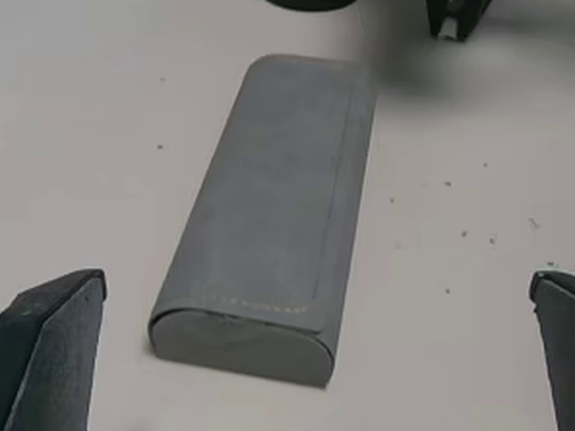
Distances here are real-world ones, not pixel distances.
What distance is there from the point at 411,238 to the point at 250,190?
6.9 cm

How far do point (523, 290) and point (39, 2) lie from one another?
300mm

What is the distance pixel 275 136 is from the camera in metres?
0.296

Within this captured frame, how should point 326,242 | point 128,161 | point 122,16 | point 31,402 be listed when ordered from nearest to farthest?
1. point 31,402
2. point 326,242
3. point 128,161
4. point 122,16

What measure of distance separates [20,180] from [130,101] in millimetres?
70

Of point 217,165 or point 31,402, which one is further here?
point 217,165

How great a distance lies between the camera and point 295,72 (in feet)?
1.079

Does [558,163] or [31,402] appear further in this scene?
[558,163]

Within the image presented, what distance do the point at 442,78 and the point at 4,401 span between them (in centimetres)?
33.3

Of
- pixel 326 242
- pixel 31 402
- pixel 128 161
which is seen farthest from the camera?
pixel 128 161

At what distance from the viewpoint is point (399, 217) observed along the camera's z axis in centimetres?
30.7

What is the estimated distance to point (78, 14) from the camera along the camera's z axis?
414 millimetres

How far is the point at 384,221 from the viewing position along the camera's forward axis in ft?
1.000

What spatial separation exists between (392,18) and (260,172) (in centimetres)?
18.8

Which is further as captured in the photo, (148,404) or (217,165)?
(217,165)

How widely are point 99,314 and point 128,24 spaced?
31.2 centimetres

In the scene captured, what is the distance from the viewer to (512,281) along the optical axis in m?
0.284

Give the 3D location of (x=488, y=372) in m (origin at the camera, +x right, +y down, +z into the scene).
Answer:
(0.067, 0.052, 0.252)

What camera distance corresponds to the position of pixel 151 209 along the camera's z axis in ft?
0.988

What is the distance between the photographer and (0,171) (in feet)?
1.033

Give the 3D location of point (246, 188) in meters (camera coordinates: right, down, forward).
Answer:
(-0.015, -0.010, 0.273)

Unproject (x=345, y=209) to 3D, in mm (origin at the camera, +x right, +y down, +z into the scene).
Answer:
(21, -2, 277)

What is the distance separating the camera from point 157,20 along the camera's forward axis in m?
0.413
